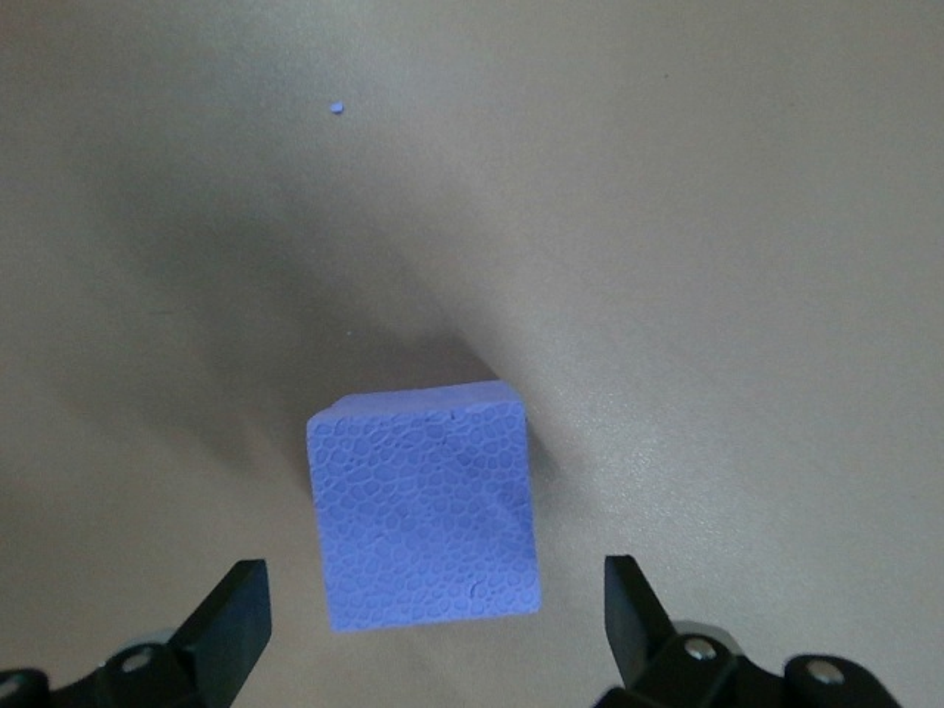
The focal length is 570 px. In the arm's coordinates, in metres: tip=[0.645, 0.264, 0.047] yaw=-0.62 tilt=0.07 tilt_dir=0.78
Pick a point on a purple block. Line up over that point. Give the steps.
Purple block: pixel (425, 505)
Where the gripper would land: (437, 564)
Error right in the picture ~ -0.003 m
Error up in the picture ~ 0.019 m
Picture right, in the arm's axes = (cos(yaw), sin(yaw)) = (cos(-0.62), sin(-0.62)) = (0.814, -0.581)
Picture up, in the arm's axes = (-sin(yaw), cos(yaw)) = (0.581, 0.814)
Move = error right * picture right + error up * picture up = -0.003 * (0.814, -0.581) + 0.019 * (0.581, 0.814) = (0.009, 0.017) m
Goal = tip + move = (0.645, 0.264) + (0.009, 0.017) = (0.654, 0.281) m
Length of the move = sqrt(0.009**2 + 0.017**2) = 0.019 m
Lined up before the move (within 0.02 m)? 0.019 < 0.02, so yes
